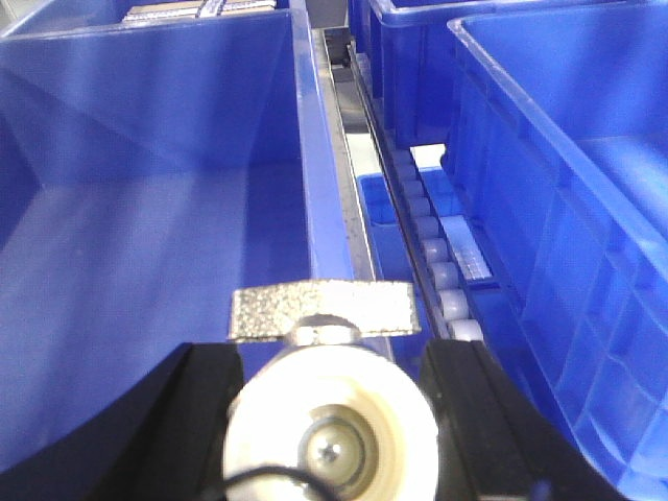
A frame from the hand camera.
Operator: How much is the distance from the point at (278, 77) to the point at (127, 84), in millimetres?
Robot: 157 millimetres
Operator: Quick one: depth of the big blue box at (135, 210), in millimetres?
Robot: 565 millimetres
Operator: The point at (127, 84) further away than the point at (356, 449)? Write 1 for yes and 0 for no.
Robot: 1
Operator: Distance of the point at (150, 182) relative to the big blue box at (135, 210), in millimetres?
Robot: 53 millimetres
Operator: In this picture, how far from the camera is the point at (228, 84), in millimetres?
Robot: 548 millimetres
